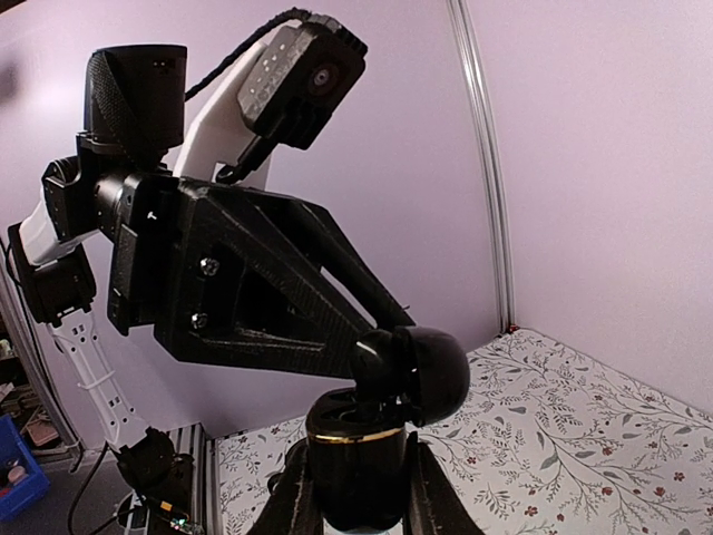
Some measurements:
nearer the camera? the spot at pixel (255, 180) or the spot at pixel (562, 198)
spot at pixel (255, 180)
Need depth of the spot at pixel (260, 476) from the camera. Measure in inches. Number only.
20.8
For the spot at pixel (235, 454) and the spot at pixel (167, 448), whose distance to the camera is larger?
spot at pixel (235, 454)
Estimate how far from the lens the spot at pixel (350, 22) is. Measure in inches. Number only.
24.7
